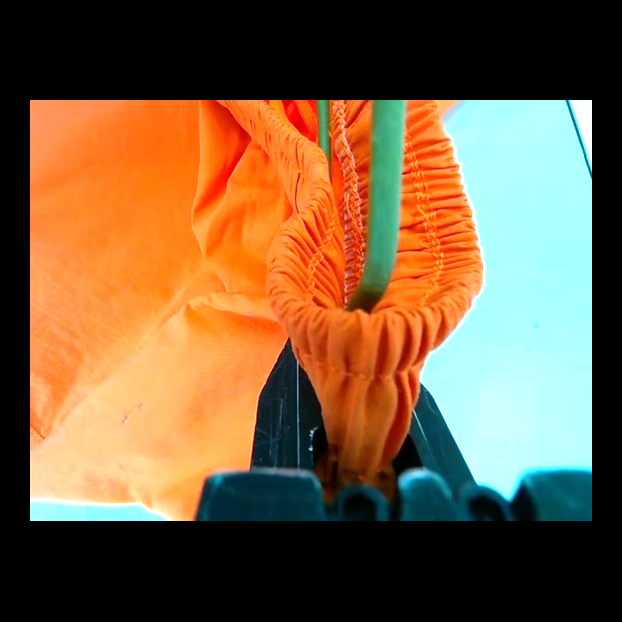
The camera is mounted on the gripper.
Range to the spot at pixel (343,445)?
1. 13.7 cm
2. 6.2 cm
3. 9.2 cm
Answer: 2.
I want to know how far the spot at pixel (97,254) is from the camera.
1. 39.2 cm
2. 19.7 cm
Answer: 2.
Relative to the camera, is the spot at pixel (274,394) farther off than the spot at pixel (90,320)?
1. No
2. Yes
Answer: 1.
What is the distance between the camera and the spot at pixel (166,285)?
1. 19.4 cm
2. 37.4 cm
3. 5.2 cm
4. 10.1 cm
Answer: 1.
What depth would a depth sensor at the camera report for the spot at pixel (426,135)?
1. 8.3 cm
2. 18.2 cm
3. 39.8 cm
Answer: 1.
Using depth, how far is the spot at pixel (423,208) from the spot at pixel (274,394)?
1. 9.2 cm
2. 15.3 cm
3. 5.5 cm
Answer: 3.
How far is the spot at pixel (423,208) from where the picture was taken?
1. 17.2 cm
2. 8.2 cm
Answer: 2.
